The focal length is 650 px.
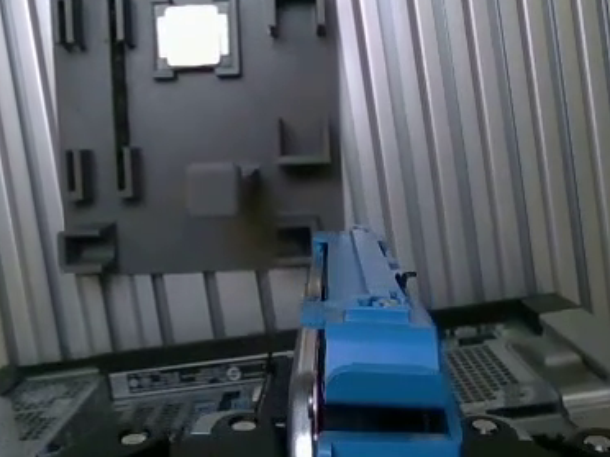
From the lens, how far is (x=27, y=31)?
0.463 meters

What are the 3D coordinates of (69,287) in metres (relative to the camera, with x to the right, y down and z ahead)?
(-0.175, 0.044, 0.483)

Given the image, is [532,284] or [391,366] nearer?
[391,366]

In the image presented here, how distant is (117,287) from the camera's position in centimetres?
48.4

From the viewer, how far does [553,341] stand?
0.407 meters

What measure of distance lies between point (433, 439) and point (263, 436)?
0.093 ft

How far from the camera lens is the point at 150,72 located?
0.459m

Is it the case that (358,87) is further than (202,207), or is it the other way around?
(358,87)

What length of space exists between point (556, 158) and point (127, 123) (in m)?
0.314

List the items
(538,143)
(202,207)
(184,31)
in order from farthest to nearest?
(538,143) → (184,31) → (202,207)

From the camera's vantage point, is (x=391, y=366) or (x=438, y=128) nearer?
(x=391, y=366)

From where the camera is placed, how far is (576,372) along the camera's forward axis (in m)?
0.358

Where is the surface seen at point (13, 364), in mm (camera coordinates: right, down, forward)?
(-218, 101, 488)

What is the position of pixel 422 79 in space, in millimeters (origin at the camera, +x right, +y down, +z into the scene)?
(86, -109, 470)

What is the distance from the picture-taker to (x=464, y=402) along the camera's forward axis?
352 mm

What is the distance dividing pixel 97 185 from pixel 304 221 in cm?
15.2

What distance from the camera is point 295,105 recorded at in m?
0.464

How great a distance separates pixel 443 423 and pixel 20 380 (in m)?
0.443

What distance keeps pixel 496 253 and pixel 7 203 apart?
36.3 cm

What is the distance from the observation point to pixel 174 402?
0.462 m

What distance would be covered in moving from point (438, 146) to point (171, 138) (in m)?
0.195

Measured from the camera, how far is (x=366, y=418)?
113mm

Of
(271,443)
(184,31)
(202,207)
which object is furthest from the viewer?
(184,31)
